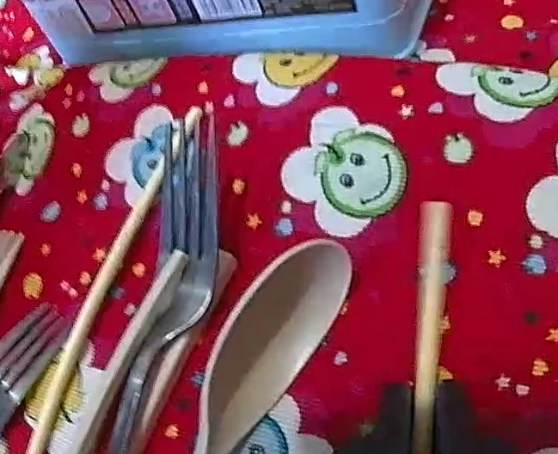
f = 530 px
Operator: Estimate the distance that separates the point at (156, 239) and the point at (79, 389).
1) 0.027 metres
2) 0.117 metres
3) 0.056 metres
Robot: 3
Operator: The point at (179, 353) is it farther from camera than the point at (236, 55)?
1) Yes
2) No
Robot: 2
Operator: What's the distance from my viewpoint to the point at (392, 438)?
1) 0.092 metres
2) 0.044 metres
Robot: 1
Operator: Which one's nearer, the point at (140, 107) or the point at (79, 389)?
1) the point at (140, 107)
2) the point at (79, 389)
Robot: 2
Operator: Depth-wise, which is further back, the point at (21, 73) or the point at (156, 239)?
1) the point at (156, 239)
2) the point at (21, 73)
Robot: 2
